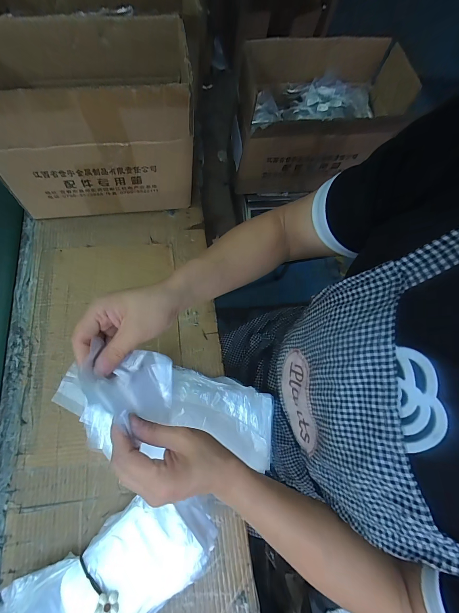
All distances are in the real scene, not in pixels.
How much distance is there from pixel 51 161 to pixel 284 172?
470 mm

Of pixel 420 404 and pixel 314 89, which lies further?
pixel 314 89

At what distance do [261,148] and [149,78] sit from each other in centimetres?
23.6

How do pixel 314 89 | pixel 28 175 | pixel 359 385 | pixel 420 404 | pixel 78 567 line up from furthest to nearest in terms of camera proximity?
pixel 314 89 > pixel 28 175 > pixel 78 567 > pixel 359 385 > pixel 420 404

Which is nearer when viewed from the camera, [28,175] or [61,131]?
[61,131]

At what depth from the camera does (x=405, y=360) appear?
221 mm

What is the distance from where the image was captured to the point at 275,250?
383mm

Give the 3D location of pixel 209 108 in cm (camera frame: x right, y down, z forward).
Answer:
(-7.3, -60.8, 86.9)

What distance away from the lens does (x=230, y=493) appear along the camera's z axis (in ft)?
0.883

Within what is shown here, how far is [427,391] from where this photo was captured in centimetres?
21.1

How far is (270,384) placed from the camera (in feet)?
1.490

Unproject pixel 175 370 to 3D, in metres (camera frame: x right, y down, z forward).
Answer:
(-0.088, 0.098, 0.422)

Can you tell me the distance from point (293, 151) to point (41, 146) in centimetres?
46.5

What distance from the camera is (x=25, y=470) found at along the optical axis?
35.8 centimetres

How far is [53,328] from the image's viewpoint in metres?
0.439

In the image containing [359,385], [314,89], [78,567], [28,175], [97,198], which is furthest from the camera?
[314,89]

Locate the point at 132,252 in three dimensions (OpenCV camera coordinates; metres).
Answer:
(-0.190, -0.103, 0.516)

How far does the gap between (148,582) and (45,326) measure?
0.389m

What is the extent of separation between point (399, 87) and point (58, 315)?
0.794 metres

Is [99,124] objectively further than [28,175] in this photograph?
No

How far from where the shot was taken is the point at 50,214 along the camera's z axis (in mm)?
499

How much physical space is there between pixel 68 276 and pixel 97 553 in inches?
16.37

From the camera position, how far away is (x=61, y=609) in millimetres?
289
